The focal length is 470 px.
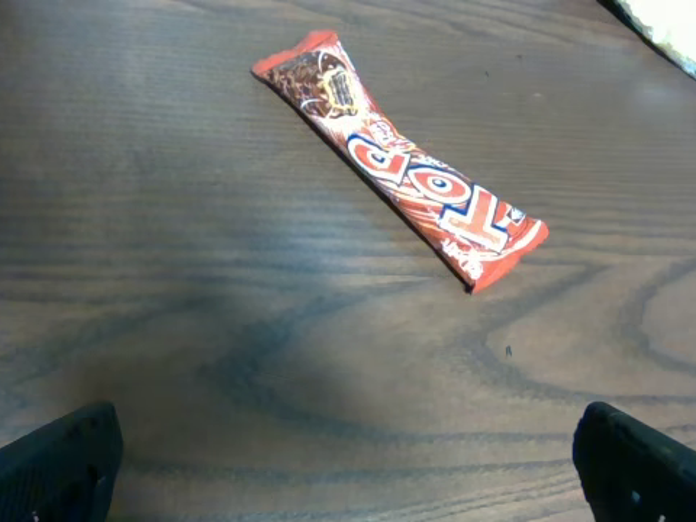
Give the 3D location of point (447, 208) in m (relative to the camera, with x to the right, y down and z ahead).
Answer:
(0.049, -0.026, 0.232)

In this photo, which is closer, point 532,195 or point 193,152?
point 193,152

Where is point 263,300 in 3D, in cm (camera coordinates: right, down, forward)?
(-3.8, 1.8, 20.9)

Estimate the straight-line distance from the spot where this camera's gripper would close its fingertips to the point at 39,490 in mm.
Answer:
52

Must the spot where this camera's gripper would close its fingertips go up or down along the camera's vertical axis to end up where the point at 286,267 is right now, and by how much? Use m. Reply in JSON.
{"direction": "up", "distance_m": 0.031}

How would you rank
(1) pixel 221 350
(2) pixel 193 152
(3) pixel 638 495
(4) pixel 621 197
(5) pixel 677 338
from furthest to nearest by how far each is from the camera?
(4) pixel 621 197 → (5) pixel 677 338 → (2) pixel 193 152 → (1) pixel 221 350 → (3) pixel 638 495

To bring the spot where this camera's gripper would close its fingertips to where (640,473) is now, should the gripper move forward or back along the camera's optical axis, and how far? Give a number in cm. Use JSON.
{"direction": "back", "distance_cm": 2.1}

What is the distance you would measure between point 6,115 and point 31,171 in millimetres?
33

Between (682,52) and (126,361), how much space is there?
451mm

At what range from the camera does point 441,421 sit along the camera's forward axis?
0.207 metres

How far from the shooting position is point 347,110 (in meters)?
0.242

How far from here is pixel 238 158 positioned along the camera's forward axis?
9.28 inches

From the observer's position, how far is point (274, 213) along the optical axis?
22.8cm

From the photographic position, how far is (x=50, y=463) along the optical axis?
2.94 inches

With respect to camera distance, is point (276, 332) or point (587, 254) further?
point (587, 254)

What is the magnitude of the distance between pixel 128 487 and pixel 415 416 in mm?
115

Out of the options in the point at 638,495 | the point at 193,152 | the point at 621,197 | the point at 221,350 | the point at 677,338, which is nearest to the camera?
the point at 638,495

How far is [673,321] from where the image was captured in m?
0.266

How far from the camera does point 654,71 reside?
36.9 centimetres

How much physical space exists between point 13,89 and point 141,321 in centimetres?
13.3

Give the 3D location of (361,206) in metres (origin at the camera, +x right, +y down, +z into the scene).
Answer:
(0.007, -0.028, 0.243)

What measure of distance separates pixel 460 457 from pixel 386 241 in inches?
4.15

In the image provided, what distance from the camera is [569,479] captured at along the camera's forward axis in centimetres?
21.1

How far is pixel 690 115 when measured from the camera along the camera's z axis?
1.171 feet

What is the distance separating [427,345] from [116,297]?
0.450 ft

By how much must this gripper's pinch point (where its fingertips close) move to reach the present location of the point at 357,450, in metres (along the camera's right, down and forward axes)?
(0.006, 0.044, 0.097)

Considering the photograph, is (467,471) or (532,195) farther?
(532,195)
